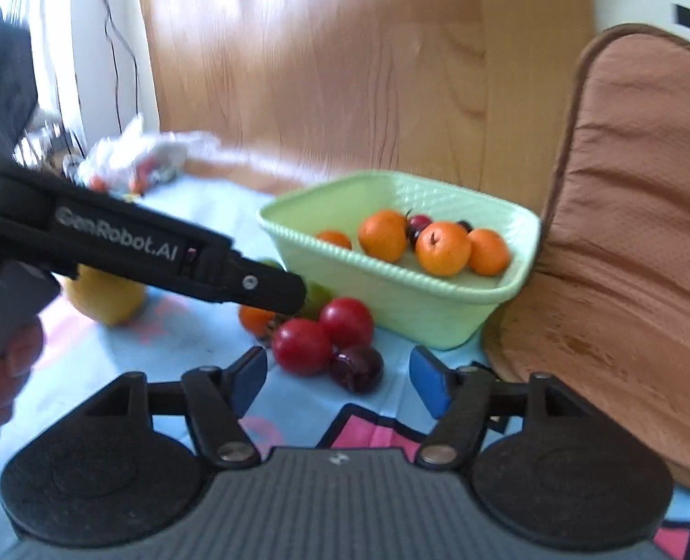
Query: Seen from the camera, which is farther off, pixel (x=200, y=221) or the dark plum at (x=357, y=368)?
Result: I think pixel (x=200, y=221).
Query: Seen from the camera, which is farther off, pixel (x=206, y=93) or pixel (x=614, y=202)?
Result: I think pixel (x=206, y=93).
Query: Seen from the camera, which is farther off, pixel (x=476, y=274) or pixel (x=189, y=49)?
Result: I think pixel (x=189, y=49).
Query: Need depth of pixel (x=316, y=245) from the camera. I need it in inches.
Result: Its depth is about 7.3 inches.
